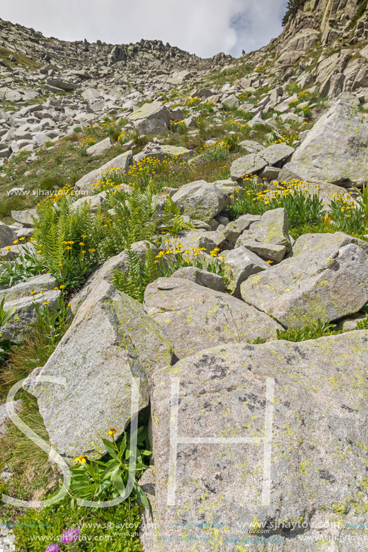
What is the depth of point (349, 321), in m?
3.750
